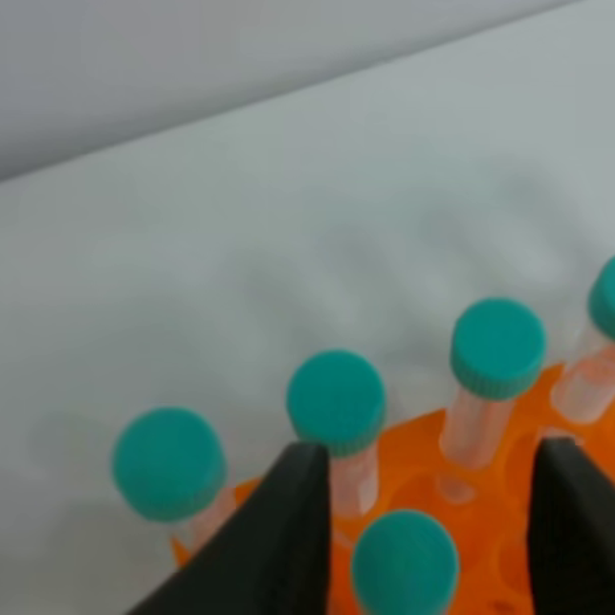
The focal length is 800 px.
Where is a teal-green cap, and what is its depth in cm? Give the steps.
Location: (403, 556)
Endpoints: (351, 562), (457, 562)
Size in the image = 457 - 351 = 106 px
True size ≈ 1.7 cm
Distance = focal length * true size / size in the image = 800 * 1.7 / 106 = 12.8 cm
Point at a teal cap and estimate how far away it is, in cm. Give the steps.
Location: (335, 390)
Endpoints: (291, 378), (383, 423)
Size in the image = sqrt((383 - 291)^2 + (423 - 378)^2) = 102 px
True size ≈ 2.0 cm
Distance = focal length * true size / size in the image = 800 * 2.0 / 102 = 15.7 cm
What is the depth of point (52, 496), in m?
0.254
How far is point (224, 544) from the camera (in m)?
0.091
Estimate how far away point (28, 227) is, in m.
0.302
